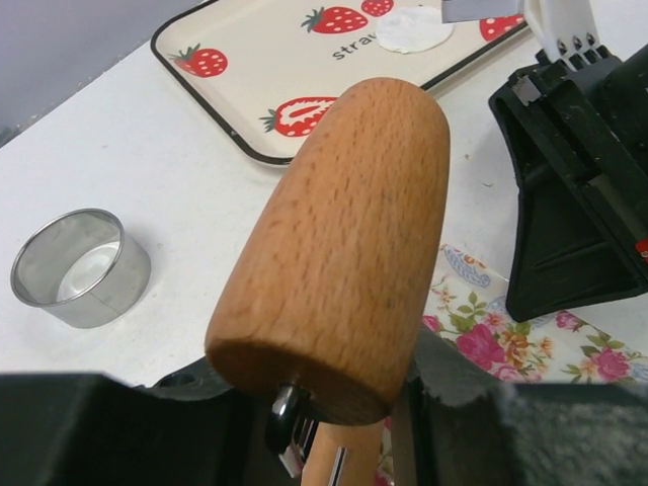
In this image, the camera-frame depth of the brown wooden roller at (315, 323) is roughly 2.6 inches.
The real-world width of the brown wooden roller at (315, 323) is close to 1.3 inches.
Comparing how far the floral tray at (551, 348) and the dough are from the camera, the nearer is the floral tray.
